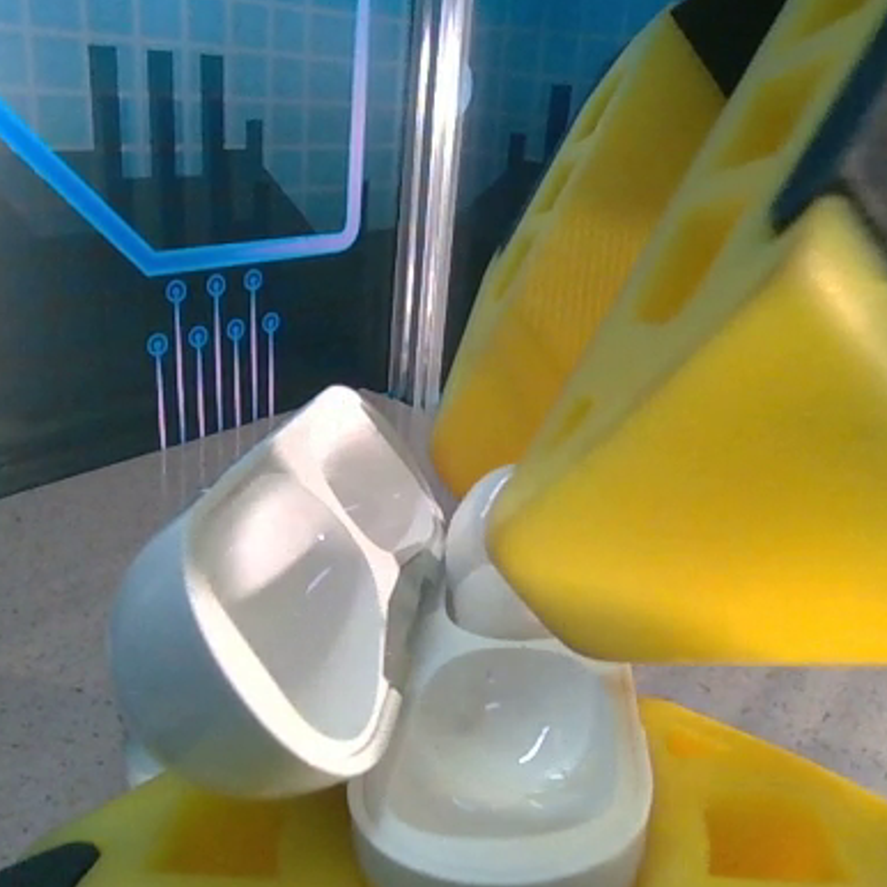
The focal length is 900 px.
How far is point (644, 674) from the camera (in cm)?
49.7
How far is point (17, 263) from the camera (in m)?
0.580
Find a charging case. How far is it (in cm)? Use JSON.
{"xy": [497, 798], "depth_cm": 6.0}
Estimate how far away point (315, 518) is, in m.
0.074
